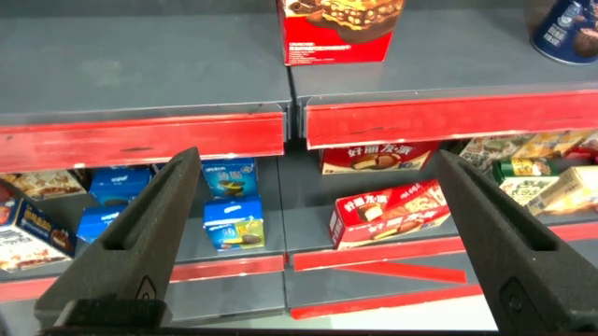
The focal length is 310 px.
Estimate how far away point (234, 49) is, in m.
0.305
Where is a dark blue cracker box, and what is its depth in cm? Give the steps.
Location: (234, 218)
Opposite edges: (204, 227), (262, 220)
Apparent size = sqrt((262 - 204)^2 + (227 - 220)^2) = 58 px
Actual size ≈ 10.2 cm
Depth = focal length * actual size / apparent size = 310 * 10.2 / 58 = 54.5 cm
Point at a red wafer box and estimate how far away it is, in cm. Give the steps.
Location: (389, 157)
Opposite edges: (320, 160), (430, 155)
Apparent size = sqrt((430 - 320)^2 + (160 - 155)^2) = 110 px
Actual size ≈ 26.6 cm
Depth = focal length * actual size / apparent size = 310 * 26.6 / 110 = 75.0 cm
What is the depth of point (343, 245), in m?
0.630
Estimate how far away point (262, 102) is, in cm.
26.7
